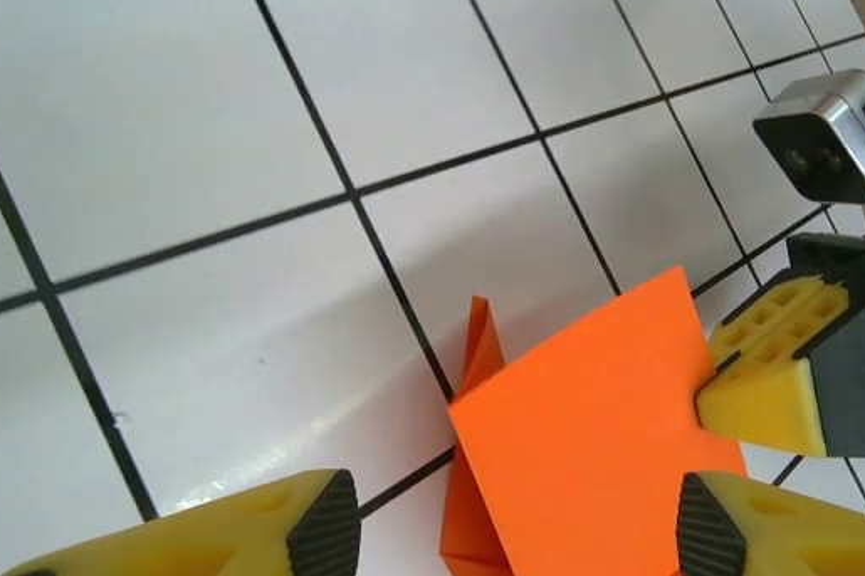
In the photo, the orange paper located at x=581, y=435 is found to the right of the gripper.
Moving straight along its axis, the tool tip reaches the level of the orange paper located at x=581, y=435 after 3.6 in.
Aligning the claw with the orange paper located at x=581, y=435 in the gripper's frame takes 0.8 in right and 2.7 in down.
